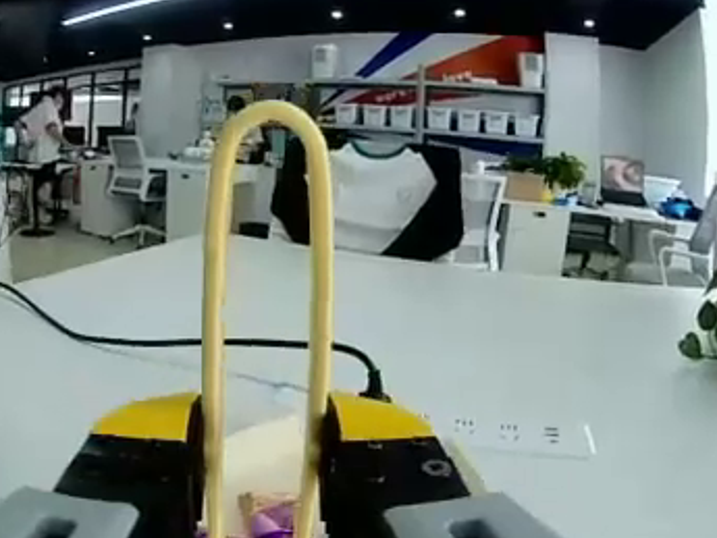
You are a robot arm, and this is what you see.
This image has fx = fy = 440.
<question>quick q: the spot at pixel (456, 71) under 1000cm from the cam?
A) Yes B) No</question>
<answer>A</answer>
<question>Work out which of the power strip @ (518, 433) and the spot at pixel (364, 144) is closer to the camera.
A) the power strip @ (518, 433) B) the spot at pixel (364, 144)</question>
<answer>A</answer>
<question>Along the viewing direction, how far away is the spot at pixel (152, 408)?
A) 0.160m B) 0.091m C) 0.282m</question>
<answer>B</answer>
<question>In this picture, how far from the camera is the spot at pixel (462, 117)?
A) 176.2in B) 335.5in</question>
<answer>A</answer>
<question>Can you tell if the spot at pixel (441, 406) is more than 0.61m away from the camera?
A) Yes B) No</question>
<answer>B</answer>
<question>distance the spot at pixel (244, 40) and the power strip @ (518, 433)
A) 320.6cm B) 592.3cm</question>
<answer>B</answer>
